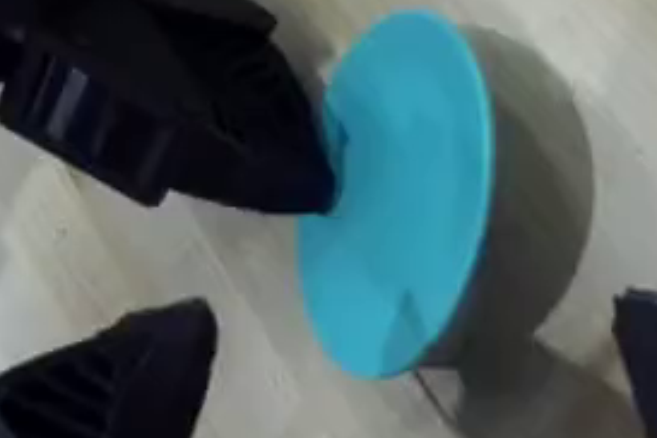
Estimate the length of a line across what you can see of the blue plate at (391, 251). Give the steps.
True span ≈ 11.4 cm
Edge pixels: (361, 376), (436, 16)
Span in the image = √((436 − 361)² + (376 − 16)²) = 368 px
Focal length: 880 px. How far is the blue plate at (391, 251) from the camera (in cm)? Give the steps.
Depth = focal length × true span ÷ span in the image = 880 × 11.4 ÷ 368 = 27.3 cm
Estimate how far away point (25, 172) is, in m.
0.41
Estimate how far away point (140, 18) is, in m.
0.27
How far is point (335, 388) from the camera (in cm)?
31.9
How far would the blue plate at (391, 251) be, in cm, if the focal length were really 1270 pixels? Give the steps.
Depth = focal length × true span ÷ span in the image = 1270 × 11.4 ÷ 368 = 39.3 cm
